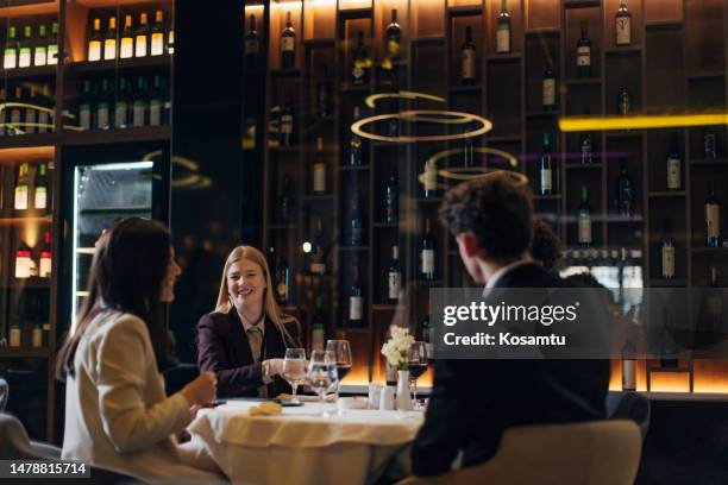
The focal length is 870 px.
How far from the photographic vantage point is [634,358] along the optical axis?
181 inches

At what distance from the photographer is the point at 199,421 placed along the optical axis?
8.39ft

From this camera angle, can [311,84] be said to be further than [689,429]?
Yes

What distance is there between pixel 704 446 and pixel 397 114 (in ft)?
7.90

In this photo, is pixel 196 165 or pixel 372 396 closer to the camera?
pixel 372 396

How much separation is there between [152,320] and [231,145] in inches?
108

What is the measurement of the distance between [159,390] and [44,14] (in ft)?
13.1

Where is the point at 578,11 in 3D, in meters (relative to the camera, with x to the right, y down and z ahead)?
(1.20, -1.29, 4.87)

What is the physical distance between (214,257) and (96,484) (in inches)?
113

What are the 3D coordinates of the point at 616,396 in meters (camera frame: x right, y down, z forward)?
(0.86, 0.53, 2.98)

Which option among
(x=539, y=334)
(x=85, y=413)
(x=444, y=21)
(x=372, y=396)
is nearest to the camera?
(x=85, y=413)

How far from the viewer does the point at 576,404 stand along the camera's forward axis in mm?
1849

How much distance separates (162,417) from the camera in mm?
2096

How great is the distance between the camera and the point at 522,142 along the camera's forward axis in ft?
15.8

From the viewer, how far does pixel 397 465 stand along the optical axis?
2.61 metres

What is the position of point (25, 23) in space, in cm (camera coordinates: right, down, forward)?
(-212, -137, 545)

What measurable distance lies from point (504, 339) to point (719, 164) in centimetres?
145

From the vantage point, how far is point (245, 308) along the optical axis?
3.58 meters

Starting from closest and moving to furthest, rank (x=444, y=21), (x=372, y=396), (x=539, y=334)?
(x=372, y=396) < (x=539, y=334) < (x=444, y=21)

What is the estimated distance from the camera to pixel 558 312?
14.8 ft

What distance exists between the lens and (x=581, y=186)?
15.6ft

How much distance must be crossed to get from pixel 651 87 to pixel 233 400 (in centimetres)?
303

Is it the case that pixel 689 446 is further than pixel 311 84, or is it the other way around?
pixel 311 84
